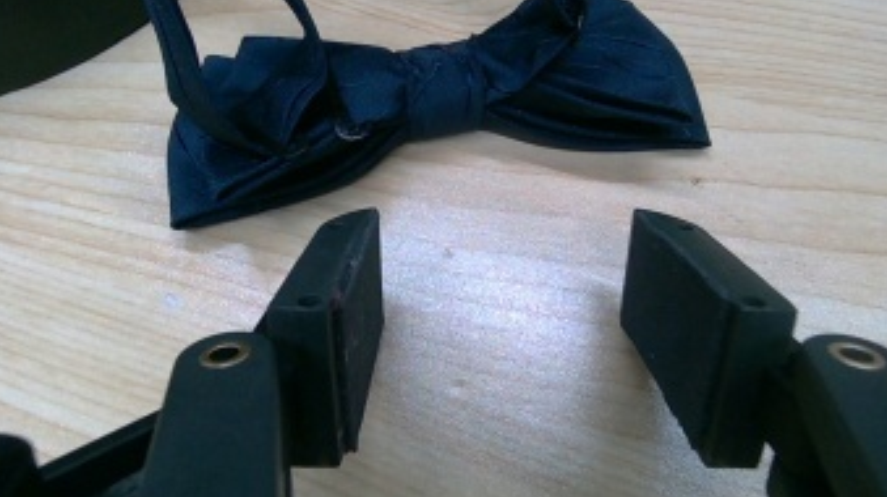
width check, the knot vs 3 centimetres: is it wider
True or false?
false

